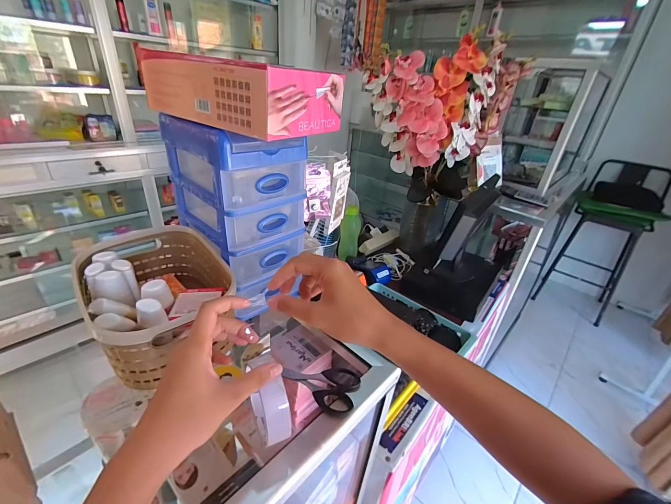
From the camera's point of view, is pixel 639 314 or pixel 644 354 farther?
pixel 639 314

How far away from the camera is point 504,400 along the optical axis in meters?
0.255

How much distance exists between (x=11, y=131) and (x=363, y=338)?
1738mm

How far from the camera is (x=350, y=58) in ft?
7.293

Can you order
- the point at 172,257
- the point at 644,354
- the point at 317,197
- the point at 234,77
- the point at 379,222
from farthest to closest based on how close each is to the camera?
the point at 379,222 > the point at 644,354 > the point at 317,197 > the point at 172,257 > the point at 234,77

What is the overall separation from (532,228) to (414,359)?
92.8cm

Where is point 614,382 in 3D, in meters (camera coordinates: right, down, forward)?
(1.483, 0.691, 1.632)

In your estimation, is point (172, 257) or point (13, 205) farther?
point (13, 205)

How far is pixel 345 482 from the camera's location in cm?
53.3

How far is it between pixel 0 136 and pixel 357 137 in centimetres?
227.0

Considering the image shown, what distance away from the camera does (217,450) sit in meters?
0.481

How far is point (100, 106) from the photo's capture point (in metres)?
1.519

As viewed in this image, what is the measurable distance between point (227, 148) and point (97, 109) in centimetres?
168.4

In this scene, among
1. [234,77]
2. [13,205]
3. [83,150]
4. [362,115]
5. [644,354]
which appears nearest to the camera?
[234,77]

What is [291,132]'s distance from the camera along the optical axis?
1.104 feet

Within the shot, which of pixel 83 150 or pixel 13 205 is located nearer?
pixel 13 205

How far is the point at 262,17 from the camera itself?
1.729 metres

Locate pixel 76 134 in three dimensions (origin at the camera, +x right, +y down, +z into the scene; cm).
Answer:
(-120.7, -54.6, 143.1)

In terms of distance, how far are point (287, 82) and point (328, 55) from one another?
7.597ft

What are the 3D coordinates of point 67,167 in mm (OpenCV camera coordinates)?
(-1092, -345, 1251)

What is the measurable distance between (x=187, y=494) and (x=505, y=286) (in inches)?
40.32

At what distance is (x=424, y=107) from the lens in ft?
2.865

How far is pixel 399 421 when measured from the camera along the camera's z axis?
0.605m
